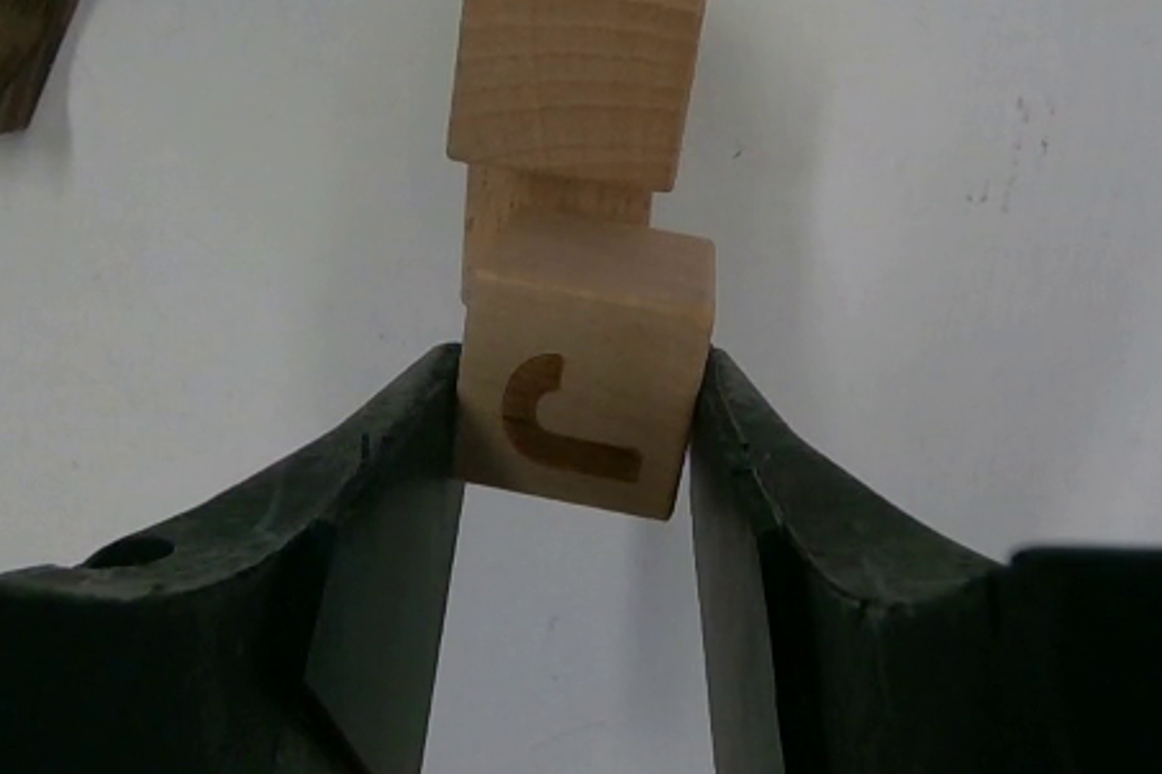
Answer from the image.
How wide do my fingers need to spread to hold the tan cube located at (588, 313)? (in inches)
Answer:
It's about 1.1 in across.
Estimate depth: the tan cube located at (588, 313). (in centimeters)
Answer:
Close to 12.1 cm.
